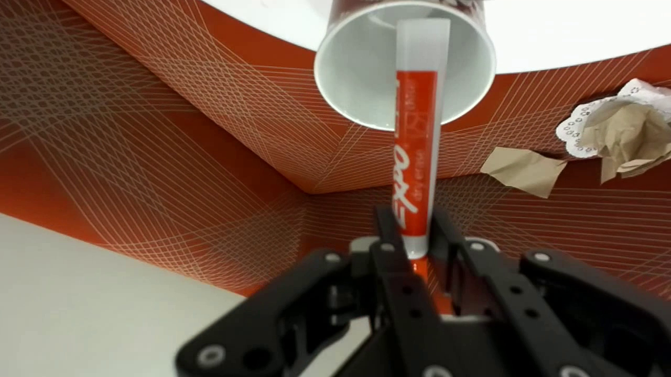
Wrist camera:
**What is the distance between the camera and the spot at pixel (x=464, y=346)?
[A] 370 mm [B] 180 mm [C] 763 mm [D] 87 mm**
D

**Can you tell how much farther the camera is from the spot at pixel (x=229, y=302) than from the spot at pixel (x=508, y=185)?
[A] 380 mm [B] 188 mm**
B

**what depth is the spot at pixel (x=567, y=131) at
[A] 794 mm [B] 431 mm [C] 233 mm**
A

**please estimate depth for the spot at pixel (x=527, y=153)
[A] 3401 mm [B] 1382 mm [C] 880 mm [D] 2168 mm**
C

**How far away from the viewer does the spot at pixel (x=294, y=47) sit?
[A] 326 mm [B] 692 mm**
B

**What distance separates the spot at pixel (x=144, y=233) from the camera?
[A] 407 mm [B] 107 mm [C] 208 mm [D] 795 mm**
D

